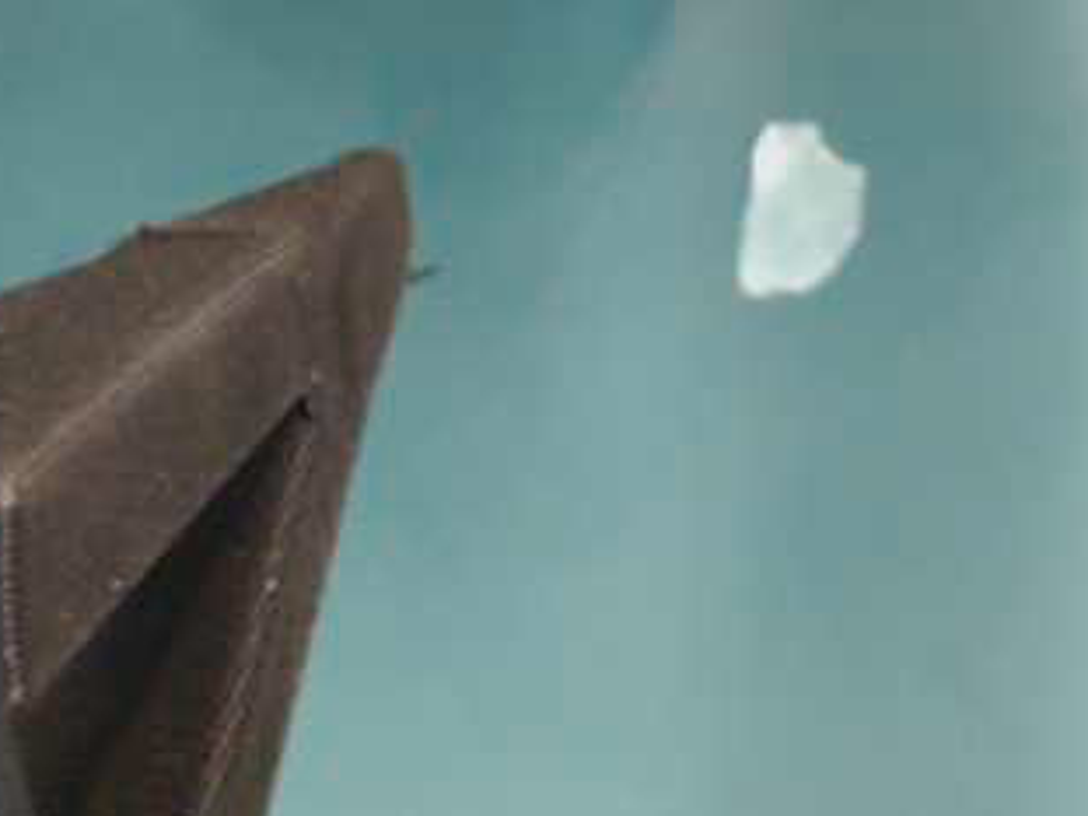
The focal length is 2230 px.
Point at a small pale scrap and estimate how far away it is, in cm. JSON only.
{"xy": [809, 194], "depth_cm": 23.0}
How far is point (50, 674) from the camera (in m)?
0.098
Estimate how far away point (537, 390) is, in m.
0.224
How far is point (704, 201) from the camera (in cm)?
22.9
